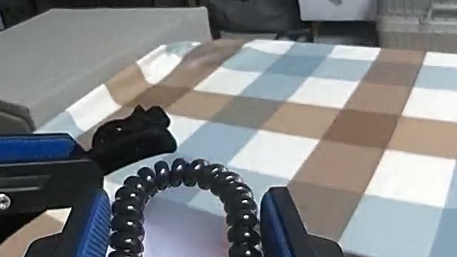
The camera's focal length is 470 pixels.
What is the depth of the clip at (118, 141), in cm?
18.2
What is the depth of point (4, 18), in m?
2.894
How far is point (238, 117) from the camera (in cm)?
48.5
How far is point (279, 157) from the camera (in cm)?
40.2
